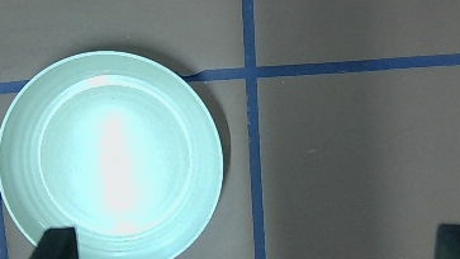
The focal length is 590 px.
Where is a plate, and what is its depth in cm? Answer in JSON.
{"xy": [110, 147], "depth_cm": 52.8}
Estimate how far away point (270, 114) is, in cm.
52.6
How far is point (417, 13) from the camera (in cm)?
51.1
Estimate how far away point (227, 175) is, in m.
0.535
